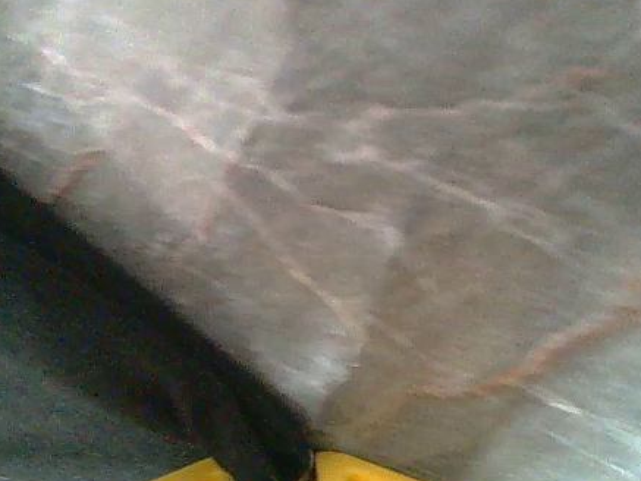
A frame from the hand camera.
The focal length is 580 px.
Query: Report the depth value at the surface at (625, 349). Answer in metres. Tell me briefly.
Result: Close to 0.062 meters.
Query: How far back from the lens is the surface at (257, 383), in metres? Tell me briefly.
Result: 0.081 meters.
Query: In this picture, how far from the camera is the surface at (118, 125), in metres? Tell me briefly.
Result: Looks like 0.059 meters.
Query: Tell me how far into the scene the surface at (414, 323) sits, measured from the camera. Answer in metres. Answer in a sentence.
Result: It's about 0.067 meters away.
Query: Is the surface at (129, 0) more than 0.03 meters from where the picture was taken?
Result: Yes
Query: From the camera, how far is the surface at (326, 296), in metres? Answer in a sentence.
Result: Its depth is about 0.068 meters.
